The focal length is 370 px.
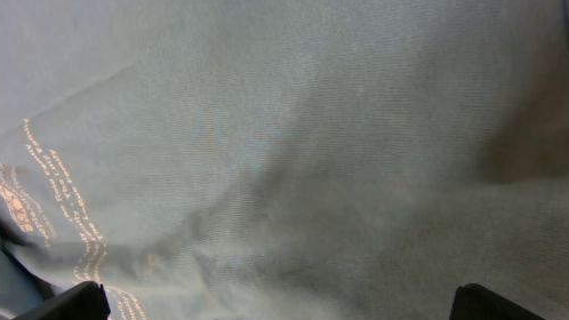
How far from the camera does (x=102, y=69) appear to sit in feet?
0.570

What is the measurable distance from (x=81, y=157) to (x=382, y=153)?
162 millimetres

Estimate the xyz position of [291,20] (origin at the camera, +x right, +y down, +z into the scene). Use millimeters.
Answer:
(3, -48, 129)

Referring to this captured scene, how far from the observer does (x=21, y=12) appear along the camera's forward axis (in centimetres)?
18.6

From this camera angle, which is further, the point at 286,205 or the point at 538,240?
the point at 286,205

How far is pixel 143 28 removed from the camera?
157mm

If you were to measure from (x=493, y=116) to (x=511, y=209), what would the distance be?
0.102 ft

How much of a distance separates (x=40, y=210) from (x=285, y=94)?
19.5cm

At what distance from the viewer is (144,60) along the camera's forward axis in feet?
0.530

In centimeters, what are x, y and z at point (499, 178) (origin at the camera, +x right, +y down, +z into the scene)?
(6.8, 0.6, 11.7)

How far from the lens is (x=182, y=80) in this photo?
0.156 meters

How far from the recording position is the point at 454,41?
0.111 metres

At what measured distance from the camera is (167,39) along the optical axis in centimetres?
15.3

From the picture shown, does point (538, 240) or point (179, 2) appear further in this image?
point (179, 2)

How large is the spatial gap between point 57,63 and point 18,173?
0.305 feet

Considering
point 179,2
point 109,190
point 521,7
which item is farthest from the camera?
point 109,190

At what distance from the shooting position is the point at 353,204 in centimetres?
14.1

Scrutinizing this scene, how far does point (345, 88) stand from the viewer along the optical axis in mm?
129

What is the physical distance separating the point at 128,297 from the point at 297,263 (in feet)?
0.415

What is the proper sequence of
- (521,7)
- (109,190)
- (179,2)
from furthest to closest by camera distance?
(109,190), (179,2), (521,7)

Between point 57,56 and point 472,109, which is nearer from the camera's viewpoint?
point 472,109

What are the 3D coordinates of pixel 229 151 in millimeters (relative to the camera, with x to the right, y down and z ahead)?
(-24, -4, 158)

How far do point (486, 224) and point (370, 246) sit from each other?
0.041 metres
